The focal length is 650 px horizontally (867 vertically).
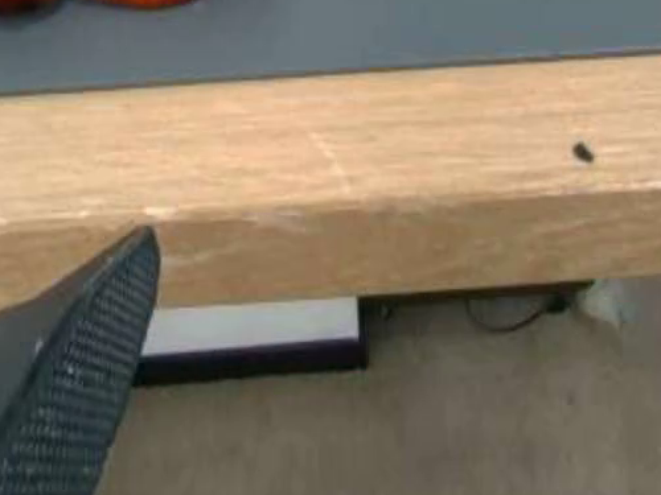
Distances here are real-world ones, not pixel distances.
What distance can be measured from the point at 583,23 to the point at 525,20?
18 millimetres

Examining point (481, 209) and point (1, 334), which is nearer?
point (1, 334)

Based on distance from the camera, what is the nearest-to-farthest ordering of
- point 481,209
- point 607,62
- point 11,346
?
point 11,346
point 481,209
point 607,62

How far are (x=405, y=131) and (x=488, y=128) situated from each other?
0.069 feet

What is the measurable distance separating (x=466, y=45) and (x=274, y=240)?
3.05 inches

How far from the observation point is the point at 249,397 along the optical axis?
109.5 cm

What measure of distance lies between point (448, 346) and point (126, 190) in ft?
3.320

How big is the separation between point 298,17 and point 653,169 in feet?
0.371

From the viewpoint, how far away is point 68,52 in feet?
0.655

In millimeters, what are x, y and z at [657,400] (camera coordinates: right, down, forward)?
(524, 184, 1016)

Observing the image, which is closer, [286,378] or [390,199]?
[390,199]

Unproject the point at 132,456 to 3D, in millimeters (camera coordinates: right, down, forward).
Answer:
(-305, 243, 1049)

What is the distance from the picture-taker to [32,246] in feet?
0.497

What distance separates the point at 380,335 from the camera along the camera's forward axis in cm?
115.5

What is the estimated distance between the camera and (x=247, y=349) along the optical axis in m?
1.110

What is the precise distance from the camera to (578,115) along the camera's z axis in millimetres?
160

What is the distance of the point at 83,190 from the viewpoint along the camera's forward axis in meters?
0.155

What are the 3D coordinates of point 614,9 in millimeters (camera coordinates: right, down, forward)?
(90, -56, 194)

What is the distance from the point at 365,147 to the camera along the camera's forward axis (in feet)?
0.519

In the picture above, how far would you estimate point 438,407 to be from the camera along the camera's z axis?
104.8 cm

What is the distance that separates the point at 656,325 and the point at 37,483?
1.199 metres

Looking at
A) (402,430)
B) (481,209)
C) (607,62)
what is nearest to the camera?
(481,209)

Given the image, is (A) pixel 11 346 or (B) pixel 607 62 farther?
(B) pixel 607 62
